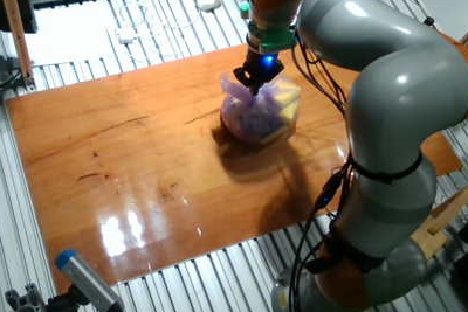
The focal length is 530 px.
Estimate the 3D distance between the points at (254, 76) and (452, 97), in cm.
57.4
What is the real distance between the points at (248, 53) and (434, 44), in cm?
49.3
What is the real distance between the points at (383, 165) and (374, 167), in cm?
1.7
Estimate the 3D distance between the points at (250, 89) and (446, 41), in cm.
56.8
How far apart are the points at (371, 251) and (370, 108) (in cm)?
28.6
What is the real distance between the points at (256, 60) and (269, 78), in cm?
10.6
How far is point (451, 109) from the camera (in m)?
0.751
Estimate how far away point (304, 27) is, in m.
0.924
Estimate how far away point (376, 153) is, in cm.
79.3
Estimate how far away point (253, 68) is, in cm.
125.7
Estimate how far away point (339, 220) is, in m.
0.956
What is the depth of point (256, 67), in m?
1.255
